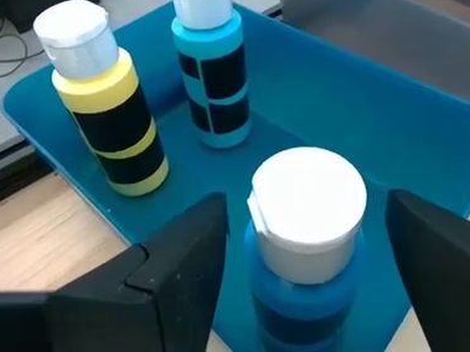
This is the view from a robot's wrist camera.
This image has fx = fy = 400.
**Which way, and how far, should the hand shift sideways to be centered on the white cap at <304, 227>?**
2 millimetres to the left

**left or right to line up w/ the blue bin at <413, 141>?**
Right

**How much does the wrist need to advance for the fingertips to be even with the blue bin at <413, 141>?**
77 millimetres

